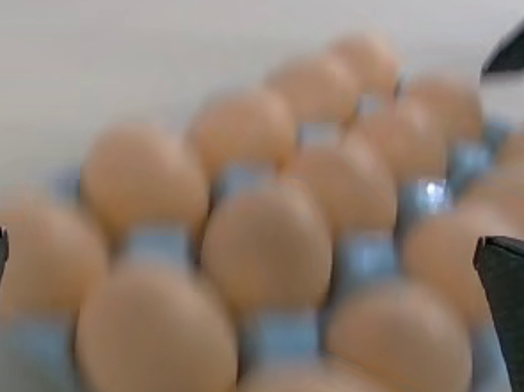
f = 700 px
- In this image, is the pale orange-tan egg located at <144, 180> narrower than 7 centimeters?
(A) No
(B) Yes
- (B) Yes
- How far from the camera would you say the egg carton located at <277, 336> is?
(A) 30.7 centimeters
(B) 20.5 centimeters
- (B) 20.5 centimeters
